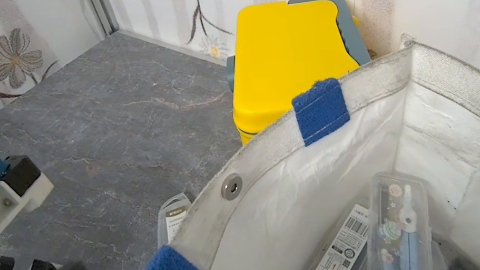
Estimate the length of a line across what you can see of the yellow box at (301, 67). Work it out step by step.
Physical span ≈ 14.0 cm
Edges: (234, 76), (356, 61)
Apparent span = √((356 - 234)² + (76 - 61)²) = 123 px
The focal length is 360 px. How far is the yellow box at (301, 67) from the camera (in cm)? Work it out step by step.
Distance = focal length × physical span / apparent span = 360 × 14.0 / 123 = 41.0 cm
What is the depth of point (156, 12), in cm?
76.5
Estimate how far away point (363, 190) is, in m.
0.309
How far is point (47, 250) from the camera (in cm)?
45.0
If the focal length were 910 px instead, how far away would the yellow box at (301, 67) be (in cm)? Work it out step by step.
Distance = focal length × physical span / apparent span = 910 × 14.0 / 123 = 103.6 cm
